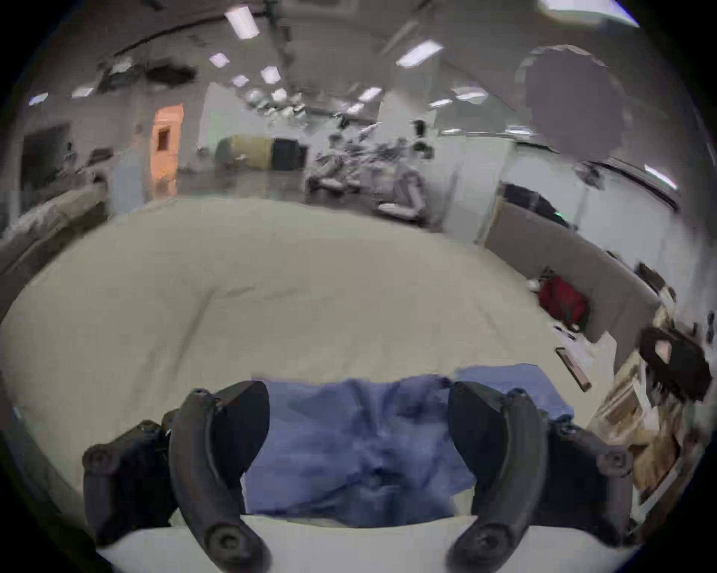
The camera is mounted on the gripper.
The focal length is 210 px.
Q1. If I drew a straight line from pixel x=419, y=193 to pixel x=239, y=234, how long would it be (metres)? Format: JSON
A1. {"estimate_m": 2.470}

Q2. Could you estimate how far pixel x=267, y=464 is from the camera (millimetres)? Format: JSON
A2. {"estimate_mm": 96}

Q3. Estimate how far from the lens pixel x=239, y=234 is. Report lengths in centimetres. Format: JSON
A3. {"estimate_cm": 53.6}

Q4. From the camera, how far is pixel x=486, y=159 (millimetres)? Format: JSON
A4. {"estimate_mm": 2372}

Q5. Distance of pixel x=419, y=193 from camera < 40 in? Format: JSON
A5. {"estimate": false}

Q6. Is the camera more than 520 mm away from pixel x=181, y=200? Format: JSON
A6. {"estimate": true}

